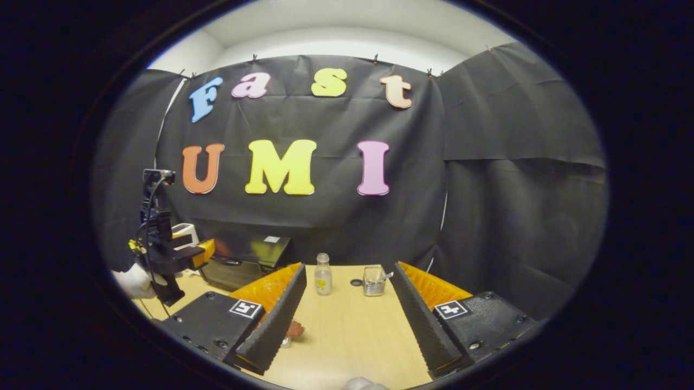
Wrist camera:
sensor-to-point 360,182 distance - 0.830 metres.
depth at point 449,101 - 0.737 metres.
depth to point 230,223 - 0.759 metres.
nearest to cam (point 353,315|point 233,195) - Point 353,315.
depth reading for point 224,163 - 0.729 metres.
